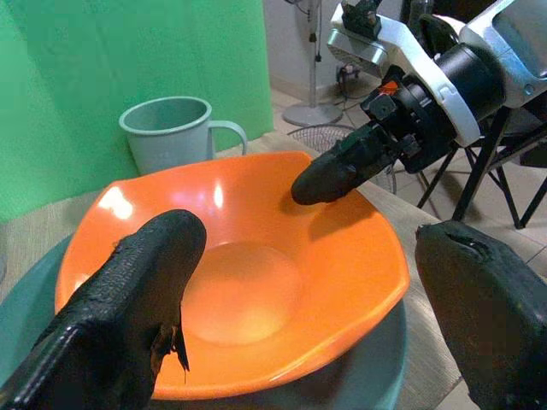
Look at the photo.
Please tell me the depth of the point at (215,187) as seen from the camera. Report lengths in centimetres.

28.5cm

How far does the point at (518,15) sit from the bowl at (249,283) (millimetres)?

223mm

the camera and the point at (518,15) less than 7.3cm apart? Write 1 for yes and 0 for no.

0

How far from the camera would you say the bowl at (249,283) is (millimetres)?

250mm

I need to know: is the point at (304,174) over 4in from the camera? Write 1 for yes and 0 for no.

1

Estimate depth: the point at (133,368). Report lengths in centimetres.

6.4cm

